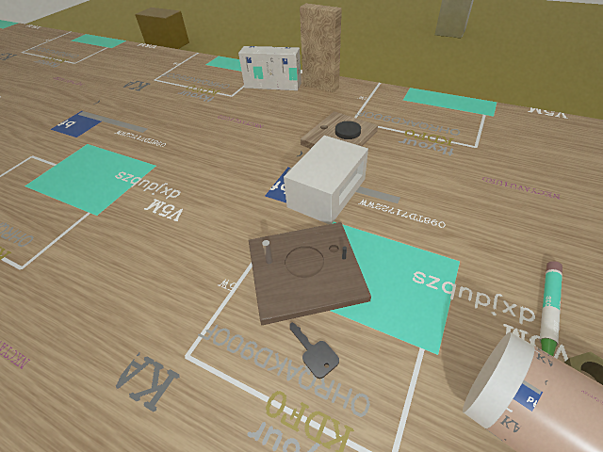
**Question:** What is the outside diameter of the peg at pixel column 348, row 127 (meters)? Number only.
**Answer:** 0.04

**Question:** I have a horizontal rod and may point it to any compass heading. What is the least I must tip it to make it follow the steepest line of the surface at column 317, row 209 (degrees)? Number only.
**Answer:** 90

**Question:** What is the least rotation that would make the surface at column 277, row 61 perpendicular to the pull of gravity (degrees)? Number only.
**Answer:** 90

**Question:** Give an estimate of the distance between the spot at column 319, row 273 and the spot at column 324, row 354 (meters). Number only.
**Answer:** 0.08

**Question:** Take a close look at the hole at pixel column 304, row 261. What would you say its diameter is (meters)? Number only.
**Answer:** 0.04

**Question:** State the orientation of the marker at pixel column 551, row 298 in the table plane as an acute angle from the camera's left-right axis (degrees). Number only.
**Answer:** 62

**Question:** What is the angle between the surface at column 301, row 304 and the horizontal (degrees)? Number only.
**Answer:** 0

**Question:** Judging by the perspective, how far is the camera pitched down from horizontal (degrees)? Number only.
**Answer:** 48

